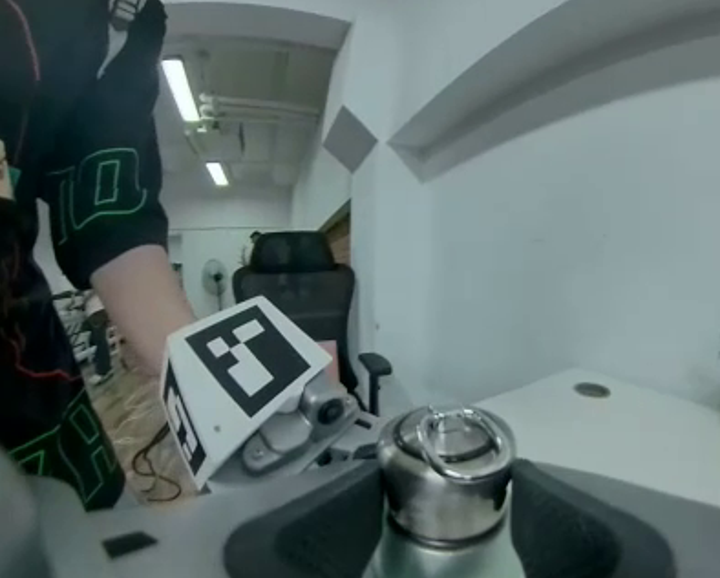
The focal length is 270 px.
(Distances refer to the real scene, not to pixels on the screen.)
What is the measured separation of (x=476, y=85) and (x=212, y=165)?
4.60 m

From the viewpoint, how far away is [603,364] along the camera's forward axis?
391 millimetres

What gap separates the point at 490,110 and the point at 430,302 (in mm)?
691

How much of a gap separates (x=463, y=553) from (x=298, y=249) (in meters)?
1.20

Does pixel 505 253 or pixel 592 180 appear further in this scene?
pixel 505 253

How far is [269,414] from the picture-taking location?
4.82 inches

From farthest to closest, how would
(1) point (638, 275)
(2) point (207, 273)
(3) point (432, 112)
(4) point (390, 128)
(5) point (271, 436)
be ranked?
(2) point (207, 273)
(4) point (390, 128)
(3) point (432, 112)
(1) point (638, 275)
(5) point (271, 436)

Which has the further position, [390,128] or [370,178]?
[370,178]

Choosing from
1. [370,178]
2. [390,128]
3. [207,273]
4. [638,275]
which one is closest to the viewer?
[638,275]

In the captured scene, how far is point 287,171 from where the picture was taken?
14.700ft

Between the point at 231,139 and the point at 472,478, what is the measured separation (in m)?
4.47

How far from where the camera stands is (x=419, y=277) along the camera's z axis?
109.7 cm

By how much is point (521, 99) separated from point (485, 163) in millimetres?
205

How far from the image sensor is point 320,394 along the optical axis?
145 millimetres

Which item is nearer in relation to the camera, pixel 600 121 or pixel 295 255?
pixel 600 121

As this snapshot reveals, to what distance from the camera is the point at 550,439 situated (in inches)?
9.81

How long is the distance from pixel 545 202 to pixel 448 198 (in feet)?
1.32

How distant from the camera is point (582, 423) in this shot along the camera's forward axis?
0.26 m

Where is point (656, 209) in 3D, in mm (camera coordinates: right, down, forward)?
(488, -162, 294)

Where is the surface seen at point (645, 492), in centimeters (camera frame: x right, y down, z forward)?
(7.6, 5.7, 3.6)

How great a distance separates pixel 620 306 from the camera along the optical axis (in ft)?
1.20

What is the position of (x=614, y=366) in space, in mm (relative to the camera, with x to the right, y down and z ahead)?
(483, 143, 368)

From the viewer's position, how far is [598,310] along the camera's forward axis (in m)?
0.41
